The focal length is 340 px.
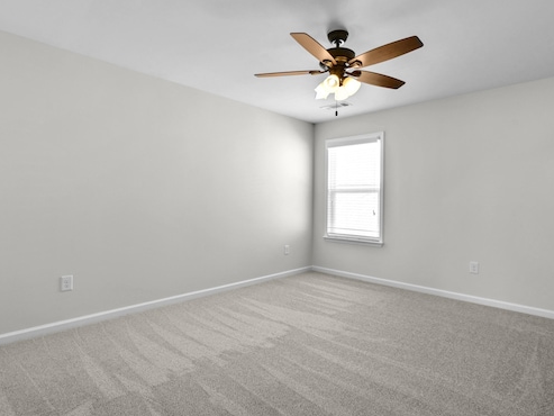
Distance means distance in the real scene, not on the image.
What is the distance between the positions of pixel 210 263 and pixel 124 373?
1.81 meters

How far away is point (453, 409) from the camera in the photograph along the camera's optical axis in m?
1.80

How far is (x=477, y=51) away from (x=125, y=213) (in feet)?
11.0

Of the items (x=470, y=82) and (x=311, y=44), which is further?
(x=470, y=82)

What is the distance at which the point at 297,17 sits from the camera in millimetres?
2215

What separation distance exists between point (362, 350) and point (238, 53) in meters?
2.55

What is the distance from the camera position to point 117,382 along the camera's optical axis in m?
2.09

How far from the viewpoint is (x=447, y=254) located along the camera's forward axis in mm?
3890

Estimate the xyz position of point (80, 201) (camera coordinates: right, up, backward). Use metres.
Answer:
(-1.68, 0.06, -2.94)

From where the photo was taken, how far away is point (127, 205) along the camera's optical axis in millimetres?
3238

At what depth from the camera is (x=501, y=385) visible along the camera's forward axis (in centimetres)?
204

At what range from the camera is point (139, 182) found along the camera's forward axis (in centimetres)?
332

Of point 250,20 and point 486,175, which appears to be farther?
point 486,175

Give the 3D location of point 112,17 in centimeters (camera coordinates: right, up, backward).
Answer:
(-111, 130, -231)

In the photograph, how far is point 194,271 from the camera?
3795 mm

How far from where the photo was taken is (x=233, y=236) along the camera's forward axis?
4165mm

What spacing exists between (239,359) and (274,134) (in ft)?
10.0

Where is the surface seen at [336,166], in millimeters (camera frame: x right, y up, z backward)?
(888, 611, -4966)

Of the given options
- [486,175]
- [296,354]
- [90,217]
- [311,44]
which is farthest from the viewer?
[486,175]

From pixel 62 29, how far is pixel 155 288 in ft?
7.73

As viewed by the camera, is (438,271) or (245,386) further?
(438,271)

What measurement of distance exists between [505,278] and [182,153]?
3.65 m

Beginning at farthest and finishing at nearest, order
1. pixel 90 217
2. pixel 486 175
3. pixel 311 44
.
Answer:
1. pixel 486 175
2. pixel 90 217
3. pixel 311 44
